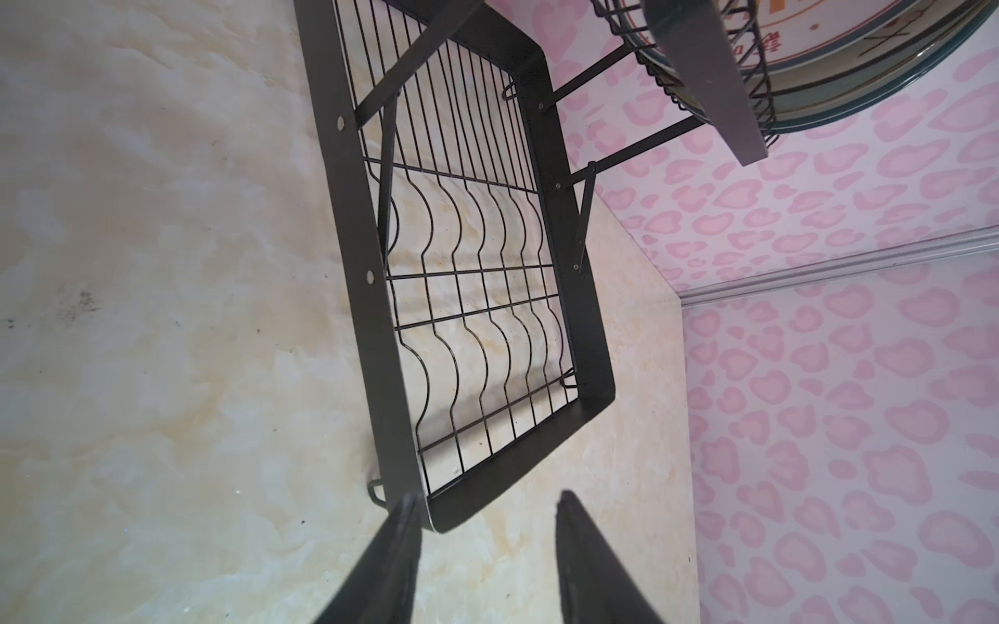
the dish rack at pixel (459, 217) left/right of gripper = left
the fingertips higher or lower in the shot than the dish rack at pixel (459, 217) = lower
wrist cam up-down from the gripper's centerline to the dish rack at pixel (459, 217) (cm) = up: 0.8
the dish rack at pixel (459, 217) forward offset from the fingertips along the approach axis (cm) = 29.0
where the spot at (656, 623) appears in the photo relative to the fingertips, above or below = below
